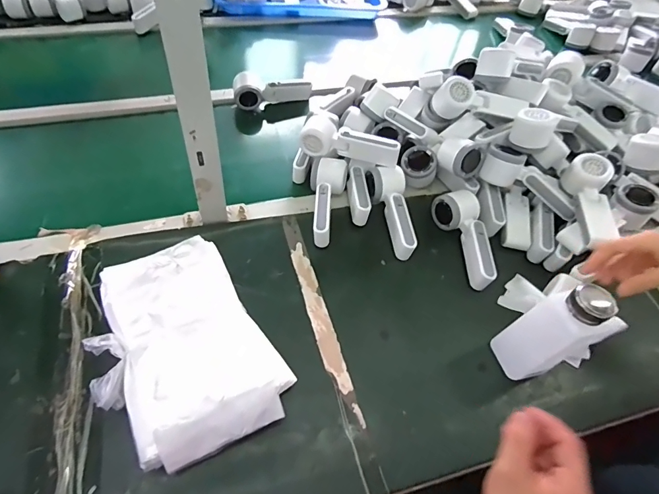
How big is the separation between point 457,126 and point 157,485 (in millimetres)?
691

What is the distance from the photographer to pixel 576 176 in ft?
2.13

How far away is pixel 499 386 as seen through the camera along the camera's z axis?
1.736 ft

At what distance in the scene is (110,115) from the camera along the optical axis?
759 millimetres

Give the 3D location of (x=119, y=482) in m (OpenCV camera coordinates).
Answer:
(-0.222, 0.247, 0.400)

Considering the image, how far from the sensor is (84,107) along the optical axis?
2.464 ft

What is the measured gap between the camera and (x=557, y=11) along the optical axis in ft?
3.99

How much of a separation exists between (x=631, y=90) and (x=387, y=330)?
2.264 ft

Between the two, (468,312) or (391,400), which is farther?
(468,312)

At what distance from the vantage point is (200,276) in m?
0.50

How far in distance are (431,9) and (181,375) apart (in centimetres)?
126.5

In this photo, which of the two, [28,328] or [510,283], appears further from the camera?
[510,283]

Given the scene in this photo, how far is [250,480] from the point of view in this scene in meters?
0.42

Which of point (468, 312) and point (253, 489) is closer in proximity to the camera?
point (253, 489)

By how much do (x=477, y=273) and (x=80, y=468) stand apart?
0.56 metres

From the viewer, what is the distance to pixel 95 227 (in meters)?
0.59

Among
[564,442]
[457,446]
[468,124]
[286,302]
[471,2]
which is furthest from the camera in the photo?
[471,2]

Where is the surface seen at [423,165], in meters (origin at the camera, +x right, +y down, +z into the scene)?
(0.158, -0.138, 0.680)

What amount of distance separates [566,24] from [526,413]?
1208 mm

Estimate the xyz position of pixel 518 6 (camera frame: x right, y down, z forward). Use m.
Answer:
(0.577, -0.743, 1.253)

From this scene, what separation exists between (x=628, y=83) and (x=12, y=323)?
111.7 cm

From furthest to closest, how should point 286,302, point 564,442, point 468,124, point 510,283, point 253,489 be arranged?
point 468,124, point 510,283, point 286,302, point 253,489, point 564,442

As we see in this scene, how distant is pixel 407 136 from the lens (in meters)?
0.74
